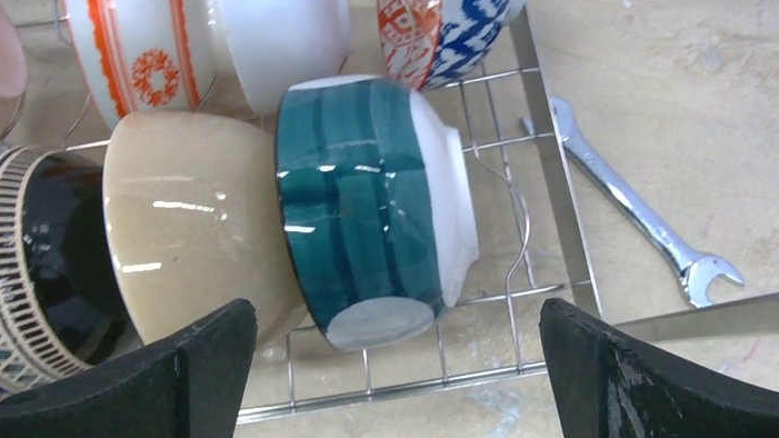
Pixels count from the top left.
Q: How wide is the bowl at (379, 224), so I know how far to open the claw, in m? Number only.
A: 0.065
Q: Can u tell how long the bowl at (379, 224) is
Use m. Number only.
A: 0.098
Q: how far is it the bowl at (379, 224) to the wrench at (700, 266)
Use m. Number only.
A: 0.227
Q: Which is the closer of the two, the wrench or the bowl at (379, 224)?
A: bowl
